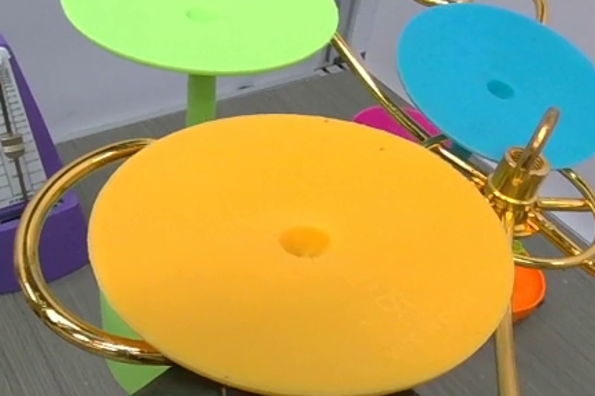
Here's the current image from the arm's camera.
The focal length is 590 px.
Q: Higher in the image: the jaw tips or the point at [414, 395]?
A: The jaw tips.
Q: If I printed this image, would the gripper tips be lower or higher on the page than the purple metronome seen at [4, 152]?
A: Lower.
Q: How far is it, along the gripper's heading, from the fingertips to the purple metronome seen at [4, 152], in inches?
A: 9.8 in.
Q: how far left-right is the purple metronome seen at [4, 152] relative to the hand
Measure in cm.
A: Left: 21.3 cm.
